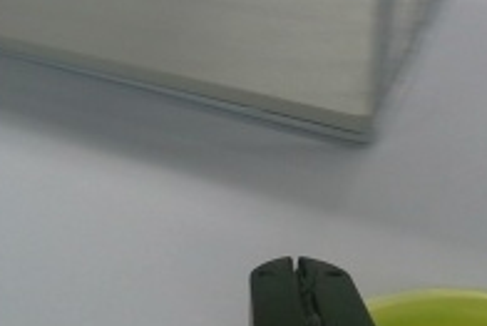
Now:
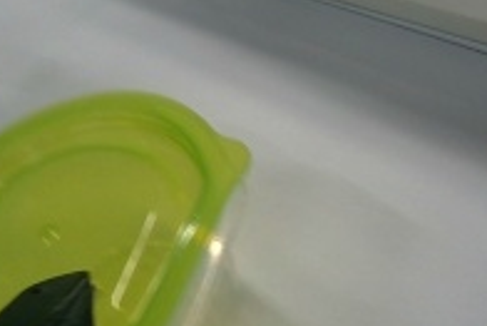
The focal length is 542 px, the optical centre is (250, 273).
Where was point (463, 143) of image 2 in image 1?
[60, 131]
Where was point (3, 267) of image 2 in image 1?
out of view
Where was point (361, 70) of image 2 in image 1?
out of view
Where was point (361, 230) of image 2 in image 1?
out of view
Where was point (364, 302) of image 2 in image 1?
out of view
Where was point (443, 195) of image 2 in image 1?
[46, 166]
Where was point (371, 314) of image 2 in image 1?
out of view
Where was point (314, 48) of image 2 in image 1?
out of view
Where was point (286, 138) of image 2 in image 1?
out of view
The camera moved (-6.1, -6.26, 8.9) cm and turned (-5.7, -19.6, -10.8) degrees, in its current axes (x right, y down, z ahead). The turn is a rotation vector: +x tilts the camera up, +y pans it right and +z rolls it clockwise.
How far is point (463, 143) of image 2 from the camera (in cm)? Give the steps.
Match in image 1: (60, 131)
Lens distortion: small
Corrected for the turn = (60, 131) rotated by (5.7, 19.6, 10.8) degrees = (283, 64)
Disparity in x = 283 − 463 = -180 px
Pixels from centre = 283 − 250 = 33 px
Depth = (focal length × move right − pixels from centre × move ahead) ÷ disparity = (542 × (-6.1) − 33 × 8.9) ÷ (-180) = (-3306.2 − 293.7) ÷ (-180) = -3599.9 ÷ (-180) = 20.0 cm
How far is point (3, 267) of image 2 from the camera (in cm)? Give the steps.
Match in image 1: out of view, so can't triangulate
Estimated depth ≈ 16.3 cm
